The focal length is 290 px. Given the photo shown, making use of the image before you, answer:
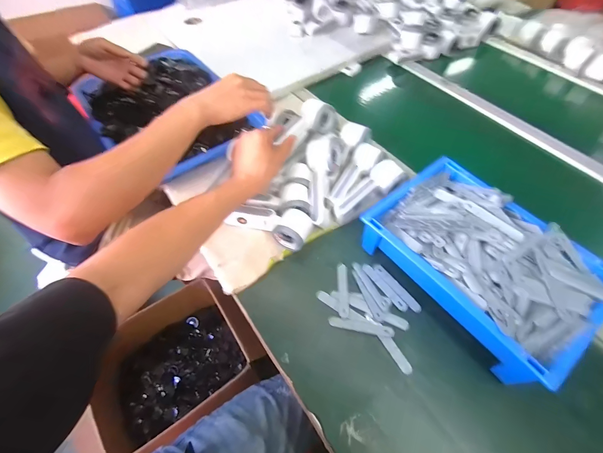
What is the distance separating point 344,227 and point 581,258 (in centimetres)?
35.0

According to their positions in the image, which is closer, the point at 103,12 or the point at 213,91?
the point at 213,91

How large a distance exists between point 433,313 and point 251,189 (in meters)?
0.34

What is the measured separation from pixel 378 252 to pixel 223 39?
0.95 metres

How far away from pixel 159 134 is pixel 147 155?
0.115ft

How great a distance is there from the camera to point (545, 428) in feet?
1.28

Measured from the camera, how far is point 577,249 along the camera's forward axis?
16.58 inches

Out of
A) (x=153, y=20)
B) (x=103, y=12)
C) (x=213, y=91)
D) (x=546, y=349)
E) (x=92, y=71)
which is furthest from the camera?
(x=103, y=12)

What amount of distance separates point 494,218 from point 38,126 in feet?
2.47

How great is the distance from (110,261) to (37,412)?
0.14 metres

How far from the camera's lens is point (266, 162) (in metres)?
0.47

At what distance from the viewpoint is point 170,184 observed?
0.61 m

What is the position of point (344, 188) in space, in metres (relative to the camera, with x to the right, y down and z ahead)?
(0.081, -0.072, 0.559)

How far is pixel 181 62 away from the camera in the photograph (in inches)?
32.05

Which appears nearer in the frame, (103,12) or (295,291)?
(295,291)

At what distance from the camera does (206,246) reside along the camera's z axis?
20.37 inches

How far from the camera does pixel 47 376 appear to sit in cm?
25.1

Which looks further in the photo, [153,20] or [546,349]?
[153,20]

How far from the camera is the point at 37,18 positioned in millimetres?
1484

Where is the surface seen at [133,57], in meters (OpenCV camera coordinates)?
(-0.338, -0.340, 0.592)

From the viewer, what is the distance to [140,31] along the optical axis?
0.91 meters

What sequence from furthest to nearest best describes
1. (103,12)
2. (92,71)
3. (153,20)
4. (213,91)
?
1. (103,12)
2. (153,20)
3. (92,71)
4. (213,91)

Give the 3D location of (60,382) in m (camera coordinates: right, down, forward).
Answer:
(-0.213, 0.137, 0.260)
